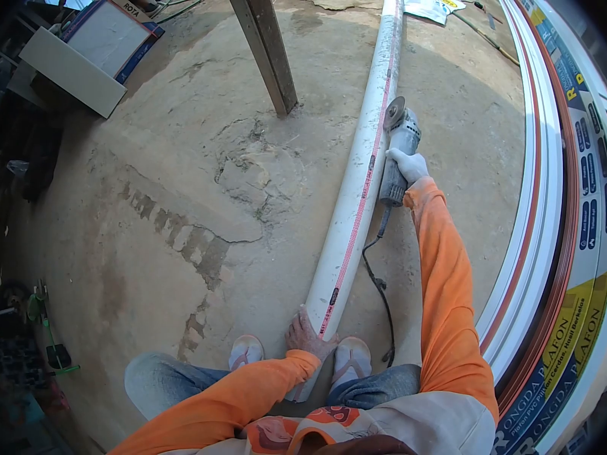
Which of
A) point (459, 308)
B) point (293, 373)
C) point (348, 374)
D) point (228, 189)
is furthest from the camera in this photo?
point (228, 189)

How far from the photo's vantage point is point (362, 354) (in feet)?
1.70

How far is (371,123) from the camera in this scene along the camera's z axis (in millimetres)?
511

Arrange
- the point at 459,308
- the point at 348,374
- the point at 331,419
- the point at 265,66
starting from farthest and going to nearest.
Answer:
1. the point at 348,374
2. the point at 265,66
3. the point at 459,308
4. the point at 331,419

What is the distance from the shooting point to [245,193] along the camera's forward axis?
0.61 meters

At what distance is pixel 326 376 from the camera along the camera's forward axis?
540mm

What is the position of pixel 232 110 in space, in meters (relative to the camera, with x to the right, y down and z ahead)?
(-0.234, -0.392, 0.682)

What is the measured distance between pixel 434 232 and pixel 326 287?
0.25m

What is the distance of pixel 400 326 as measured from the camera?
0.52m

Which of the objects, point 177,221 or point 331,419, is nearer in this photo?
point 331,419

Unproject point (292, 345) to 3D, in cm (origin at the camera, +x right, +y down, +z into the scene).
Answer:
(-2.2, 25.0, 45.0)

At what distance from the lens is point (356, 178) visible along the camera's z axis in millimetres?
502

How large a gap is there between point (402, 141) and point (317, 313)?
41.6 cm

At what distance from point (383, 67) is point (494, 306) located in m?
0.76

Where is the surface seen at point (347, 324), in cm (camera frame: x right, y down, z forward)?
(11.2, 24.4, 54.8)

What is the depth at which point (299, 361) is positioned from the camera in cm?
40.8

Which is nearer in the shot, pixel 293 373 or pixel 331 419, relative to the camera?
pixel 331 419

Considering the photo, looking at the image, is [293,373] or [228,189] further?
[228,189]

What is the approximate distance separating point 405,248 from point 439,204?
0.22 meters

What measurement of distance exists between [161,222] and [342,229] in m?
0.59

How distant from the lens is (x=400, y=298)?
53.3 cm

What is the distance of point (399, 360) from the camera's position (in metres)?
0.51

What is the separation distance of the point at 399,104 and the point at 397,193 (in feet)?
0.72
